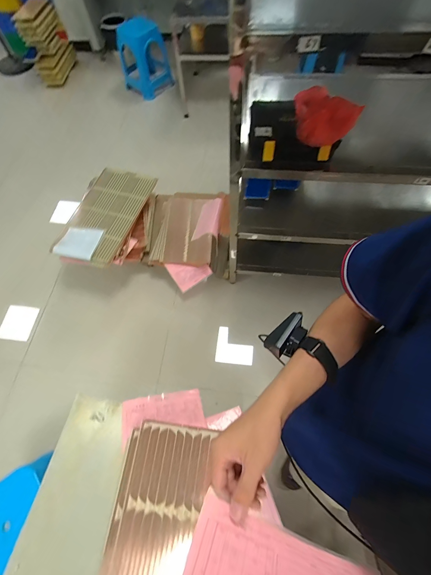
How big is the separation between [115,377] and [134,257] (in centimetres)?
76.0

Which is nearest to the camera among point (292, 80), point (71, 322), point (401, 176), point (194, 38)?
point (401, 176)

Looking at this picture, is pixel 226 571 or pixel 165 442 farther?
pixel 165 442

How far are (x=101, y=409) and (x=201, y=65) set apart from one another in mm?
2649

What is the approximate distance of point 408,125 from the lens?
3.324 ft

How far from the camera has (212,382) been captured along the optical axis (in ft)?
5.91

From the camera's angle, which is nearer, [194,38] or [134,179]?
[134,179]

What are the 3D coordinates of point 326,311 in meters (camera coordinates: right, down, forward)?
(0.164, 0.036, 0.391)

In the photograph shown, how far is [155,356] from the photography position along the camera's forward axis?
1.76 metres

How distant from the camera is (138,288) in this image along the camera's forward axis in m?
1.71

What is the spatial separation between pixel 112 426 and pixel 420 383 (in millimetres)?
732

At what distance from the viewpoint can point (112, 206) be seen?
167.9cm

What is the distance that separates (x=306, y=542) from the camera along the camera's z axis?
0.990 ft

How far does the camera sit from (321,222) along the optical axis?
1354 mm

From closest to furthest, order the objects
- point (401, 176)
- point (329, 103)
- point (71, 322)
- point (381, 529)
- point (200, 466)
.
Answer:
point (381, 529)
point (200, 466)
point (329, 103)
point (401, 176)
point (71, 322)

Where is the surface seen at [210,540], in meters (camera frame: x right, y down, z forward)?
(-0.005, 0.270, 0.275)

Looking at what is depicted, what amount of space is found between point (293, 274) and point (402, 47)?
1.05 m

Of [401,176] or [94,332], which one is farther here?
[94,332]

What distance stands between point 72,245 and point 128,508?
1294 millimetres

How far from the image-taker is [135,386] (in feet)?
5.51

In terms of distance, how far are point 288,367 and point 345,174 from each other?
80.5cm

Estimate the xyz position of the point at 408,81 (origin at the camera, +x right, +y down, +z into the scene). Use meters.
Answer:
(0.835, -0.891, 1.181)

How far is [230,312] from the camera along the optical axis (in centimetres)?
173.4
